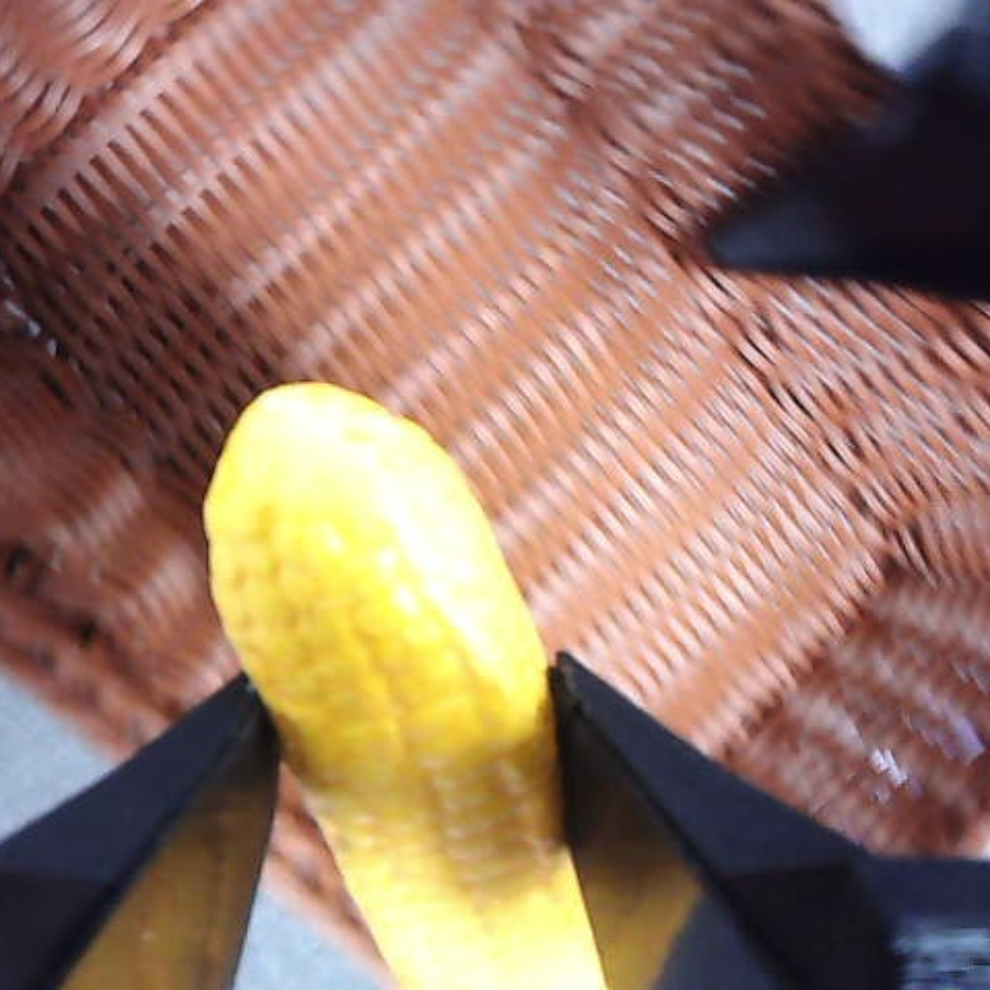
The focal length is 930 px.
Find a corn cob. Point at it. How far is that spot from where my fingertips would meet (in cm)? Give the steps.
Where the fingertips would meet: pixel (415, 685), depth: about 13.3 cm
Corn cob: pixel (382, 683), depth: about 12.6 cm
Forward = object depth - fingertip depth = 12.6 - 13.3 = -0.7 cm
Right of the fingertips: about -0.4 cm
Down from the fingertips: about -0.1 cm
Total distance = sqrt(forward^2 + right^2 + down^2) = sqrt((-0.7)^2 + (-0.4)^2 + (-0.1)^2) = 0.8 cm
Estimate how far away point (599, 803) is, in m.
0.128
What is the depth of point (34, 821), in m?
0.100
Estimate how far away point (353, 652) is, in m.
0.125
